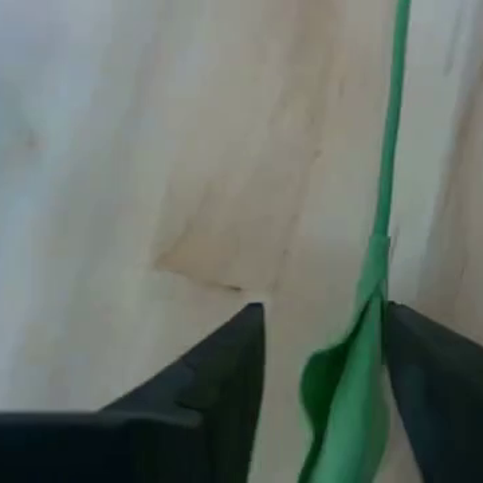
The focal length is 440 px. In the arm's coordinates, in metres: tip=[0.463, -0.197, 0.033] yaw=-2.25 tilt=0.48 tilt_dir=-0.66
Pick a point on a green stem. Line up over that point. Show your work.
Green stem: at (393, 121)
Spot straight below the gripper: (318, 317)
Error right in the picture ≈ 0.027 m
Error up in the picture ≈ 0.067 m
Picture right, in the arm's axes = (cos(yaw), sin(yaw)) = (cos(-2.25), sin(-2.25)) = (-0.628, -0.778)
Picture up, in the arm's axes = (-sin(yaw), cos(yaw)) = (0.778, -0.628)
Move = error right × picture right + error up × picture up = 0.027 × (-0.628, -0.778) + 0.067 × (0.778, -0.628) = (0.035, -0.063) m
New position = tip + move = (0.463, -0.197) + (0.035, -0.063) = (0.498, -0.260) m
Length of the move = √(0.035² + (-0.063)²) = 0.072 m
Already lined up (within 0.02 m)? 0.072 ≥ 0.02, so no
